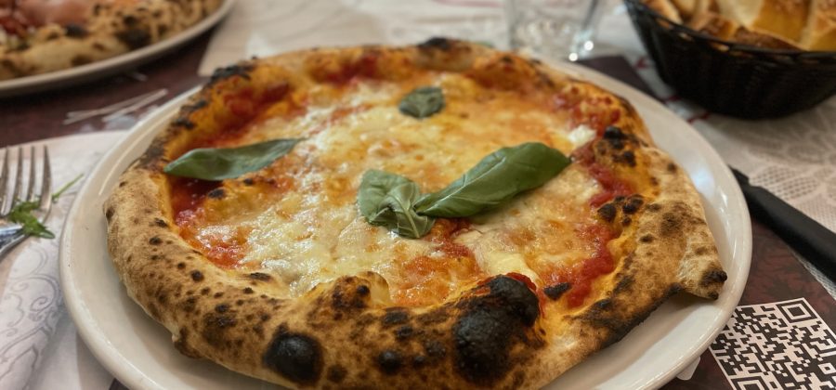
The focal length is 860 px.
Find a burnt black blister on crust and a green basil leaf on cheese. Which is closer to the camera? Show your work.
Burnt black blister on crust: pixel (294, 357), depth ≈ 34.3 cm
Green basil leaf on cheese: pixel (495, 181), depth ≈ 42.9 cm
Depths: 34.3 < 42.9
Closer: burnt black blister on crust
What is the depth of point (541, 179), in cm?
44.3
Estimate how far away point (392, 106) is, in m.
0.528
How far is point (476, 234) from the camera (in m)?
0.419
